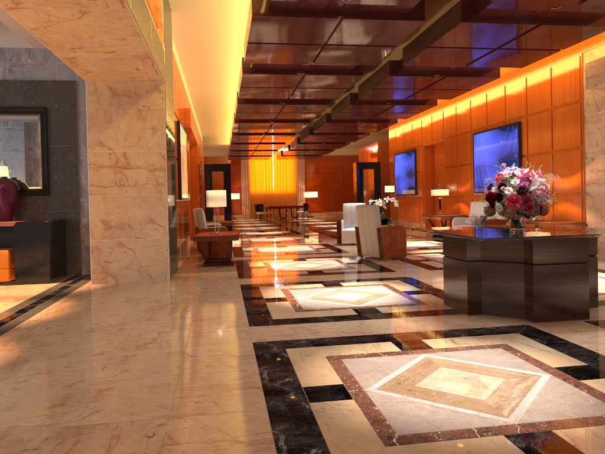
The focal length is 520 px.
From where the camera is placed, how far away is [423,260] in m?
8.84

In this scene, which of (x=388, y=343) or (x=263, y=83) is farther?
(x=263, y=83)

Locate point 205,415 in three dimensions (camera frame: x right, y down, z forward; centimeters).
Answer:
(-50, 107, 267)

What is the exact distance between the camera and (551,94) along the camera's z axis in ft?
32.1

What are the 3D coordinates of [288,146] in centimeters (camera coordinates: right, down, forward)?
(-66, -272, 2385)

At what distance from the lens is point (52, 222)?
7.38 m

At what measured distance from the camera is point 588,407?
2659mm

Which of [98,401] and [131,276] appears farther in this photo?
[131,276]

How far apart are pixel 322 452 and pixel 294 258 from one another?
7.38m

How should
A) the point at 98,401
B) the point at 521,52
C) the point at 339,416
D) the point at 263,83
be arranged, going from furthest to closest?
the point at 263,83 > the point at 521,52 > the point at 98,401 > the point at 339,416

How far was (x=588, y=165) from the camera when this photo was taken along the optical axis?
8.89 m

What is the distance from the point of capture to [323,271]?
25.9ft

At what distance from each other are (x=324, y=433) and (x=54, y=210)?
684cm

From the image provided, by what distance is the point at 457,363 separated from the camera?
3.41 m

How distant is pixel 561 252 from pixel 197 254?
7.70 m

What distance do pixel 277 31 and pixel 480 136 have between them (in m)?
7.18

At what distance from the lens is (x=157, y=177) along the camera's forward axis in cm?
719

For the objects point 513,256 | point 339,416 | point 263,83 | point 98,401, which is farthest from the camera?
point 263,83

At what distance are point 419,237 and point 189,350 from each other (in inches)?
420

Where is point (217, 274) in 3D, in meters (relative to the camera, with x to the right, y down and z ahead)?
(-1.26, 1.02, 7.77)

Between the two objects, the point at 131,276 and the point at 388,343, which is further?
the point at 131,276

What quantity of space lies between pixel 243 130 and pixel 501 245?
1257cm

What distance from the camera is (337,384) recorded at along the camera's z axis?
3.07 meters
